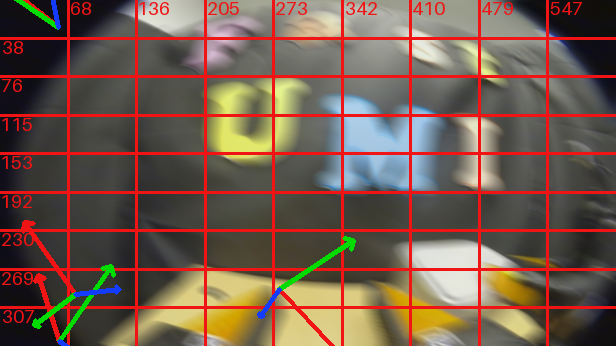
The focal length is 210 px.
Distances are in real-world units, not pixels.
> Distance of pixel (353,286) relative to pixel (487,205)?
26.4 in
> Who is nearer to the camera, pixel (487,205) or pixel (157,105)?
pixel (487,205)
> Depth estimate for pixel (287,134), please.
27.1 in
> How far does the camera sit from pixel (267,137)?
27.2 in
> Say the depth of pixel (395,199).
25.4 in
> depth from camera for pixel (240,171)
27.5 in
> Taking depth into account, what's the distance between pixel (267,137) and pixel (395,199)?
19.6 in
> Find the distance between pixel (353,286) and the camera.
25.4 in
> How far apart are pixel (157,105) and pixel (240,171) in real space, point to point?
24.8 in
